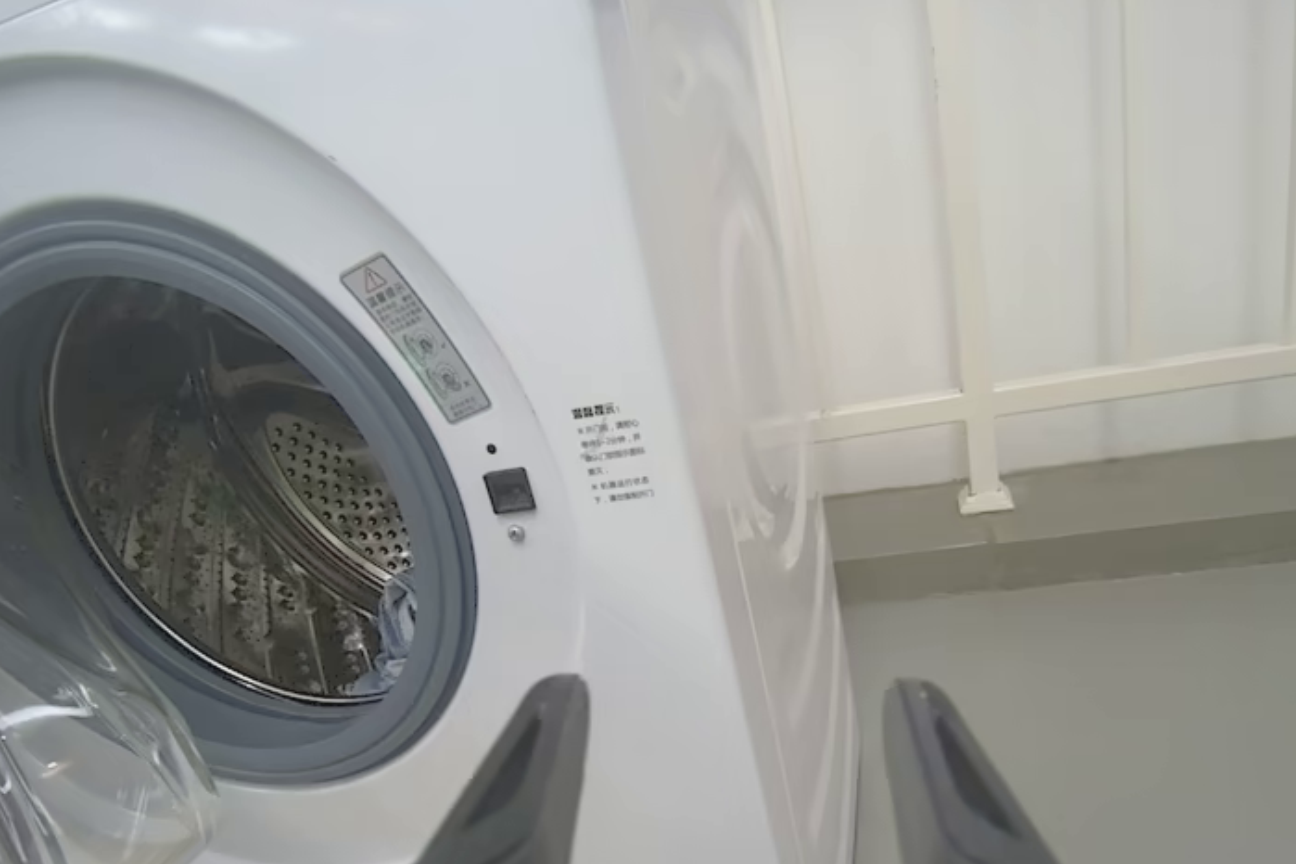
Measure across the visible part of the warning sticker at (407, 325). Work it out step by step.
True size: about 8.0 cm
Edges: (361, 264), (475, 414)
Apparent size = sqrt((475 - 361)^2 + (414 - 264)^2) = 188 px
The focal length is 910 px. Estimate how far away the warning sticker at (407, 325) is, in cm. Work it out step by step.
Distance = focal length * true size / apparent size = 910 * 8.0 / 188 = 38.7 cm
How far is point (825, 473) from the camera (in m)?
1.226
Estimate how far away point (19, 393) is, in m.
0.502
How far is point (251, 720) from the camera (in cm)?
57.0
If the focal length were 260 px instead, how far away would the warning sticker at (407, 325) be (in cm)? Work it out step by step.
Distance = focal length * true size / apparent size = 260 * 8.0 / 188 = 11.1 cm
